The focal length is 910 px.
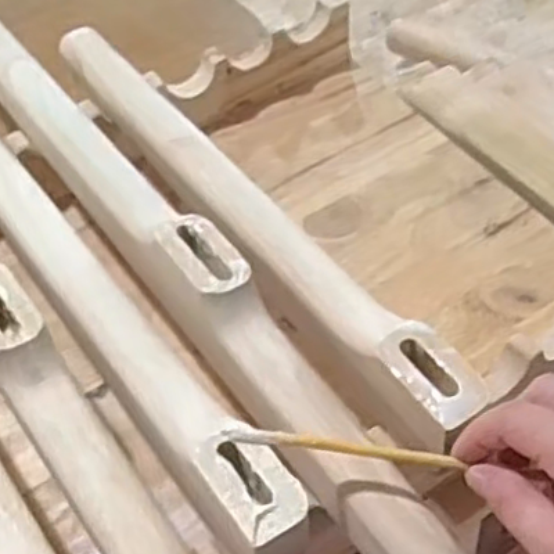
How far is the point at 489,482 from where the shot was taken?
371 mm

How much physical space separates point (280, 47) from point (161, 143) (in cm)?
16.1

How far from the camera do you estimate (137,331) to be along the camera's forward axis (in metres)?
0.477

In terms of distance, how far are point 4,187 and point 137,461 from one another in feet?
0.602

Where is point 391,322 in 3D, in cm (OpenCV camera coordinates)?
(5.7, 2.3, 44.8)

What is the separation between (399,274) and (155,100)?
194mm

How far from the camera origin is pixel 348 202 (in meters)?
0.636

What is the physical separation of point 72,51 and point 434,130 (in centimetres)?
25.8

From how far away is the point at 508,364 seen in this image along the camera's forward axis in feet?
1.581

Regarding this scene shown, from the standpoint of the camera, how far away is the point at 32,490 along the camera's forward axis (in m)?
0.508

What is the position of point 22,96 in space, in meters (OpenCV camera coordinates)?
(-0.160, -0.113, 0.626)

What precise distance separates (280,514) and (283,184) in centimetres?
31.2

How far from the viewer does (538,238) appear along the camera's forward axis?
23.43 inches

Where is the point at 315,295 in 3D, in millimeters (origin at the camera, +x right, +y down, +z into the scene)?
(21, 11, 480)

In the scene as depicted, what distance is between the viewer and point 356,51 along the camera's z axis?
3.388 ft

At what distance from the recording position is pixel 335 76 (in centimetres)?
72.4

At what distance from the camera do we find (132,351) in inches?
18.28

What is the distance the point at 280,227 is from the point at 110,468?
6.59 inches
